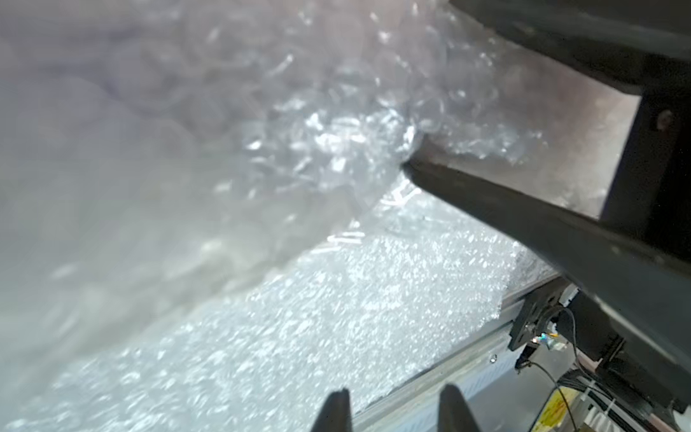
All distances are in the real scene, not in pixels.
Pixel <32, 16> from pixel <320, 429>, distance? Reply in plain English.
Approximately 94 millimeters.
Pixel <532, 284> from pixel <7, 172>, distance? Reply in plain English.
Approximately 390 millimeters.
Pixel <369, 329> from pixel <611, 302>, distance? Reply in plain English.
Approximately 161 millimeters.
